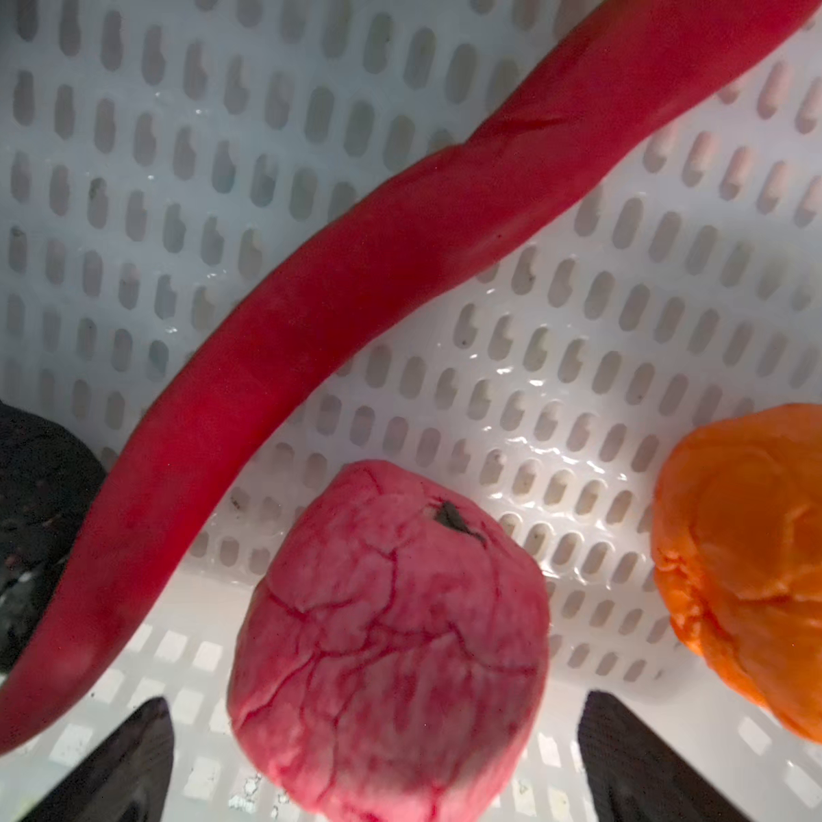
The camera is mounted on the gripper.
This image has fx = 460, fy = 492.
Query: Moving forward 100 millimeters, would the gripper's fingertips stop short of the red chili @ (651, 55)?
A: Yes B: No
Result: B
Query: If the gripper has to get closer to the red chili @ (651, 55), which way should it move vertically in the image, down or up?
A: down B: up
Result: B
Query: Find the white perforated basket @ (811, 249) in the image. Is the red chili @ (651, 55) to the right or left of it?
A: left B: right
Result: A
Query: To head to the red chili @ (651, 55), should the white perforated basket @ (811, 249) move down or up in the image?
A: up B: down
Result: A
